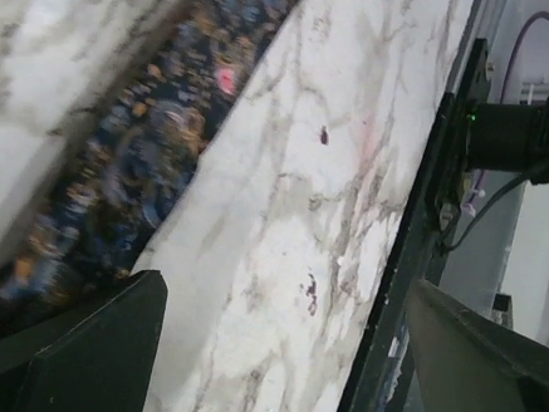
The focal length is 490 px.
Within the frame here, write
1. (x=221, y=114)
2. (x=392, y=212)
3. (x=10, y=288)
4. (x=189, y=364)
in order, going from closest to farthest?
(x=10, y=288), (x=221, y=114), (x=189, y=364), (x=392, y=212)

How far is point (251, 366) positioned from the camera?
0.219 metres

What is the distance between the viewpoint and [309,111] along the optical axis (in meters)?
0.232

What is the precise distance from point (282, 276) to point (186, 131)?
103 millimetres

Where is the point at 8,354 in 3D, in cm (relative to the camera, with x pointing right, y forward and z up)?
(-4.5, 8.5, -2.5)

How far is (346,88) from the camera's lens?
0.261m

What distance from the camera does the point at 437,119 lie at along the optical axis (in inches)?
16.22

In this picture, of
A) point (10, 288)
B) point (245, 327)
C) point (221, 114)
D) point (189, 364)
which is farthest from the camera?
point (245, 327)

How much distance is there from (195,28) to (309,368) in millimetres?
191

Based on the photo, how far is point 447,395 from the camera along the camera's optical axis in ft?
0.337

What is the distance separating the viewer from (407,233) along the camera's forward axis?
389 mm

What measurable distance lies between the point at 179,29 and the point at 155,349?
91 millimetres

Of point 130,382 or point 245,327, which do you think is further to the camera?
point 245,327

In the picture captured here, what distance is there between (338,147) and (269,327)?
0.101m

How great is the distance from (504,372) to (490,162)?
1.342 ft

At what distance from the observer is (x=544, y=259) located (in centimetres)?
231.8

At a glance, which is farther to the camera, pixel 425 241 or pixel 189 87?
pixel 425 241

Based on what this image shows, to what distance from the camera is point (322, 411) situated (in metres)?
0.292

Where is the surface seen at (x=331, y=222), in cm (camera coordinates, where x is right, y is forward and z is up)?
(3.1, 26.7, -0.9)

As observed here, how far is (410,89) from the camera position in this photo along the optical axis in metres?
0.344

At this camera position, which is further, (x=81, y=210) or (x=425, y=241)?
(x=425, y=241)

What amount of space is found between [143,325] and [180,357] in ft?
0.178

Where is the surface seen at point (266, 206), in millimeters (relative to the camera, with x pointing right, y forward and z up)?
(-3, 213, 0)
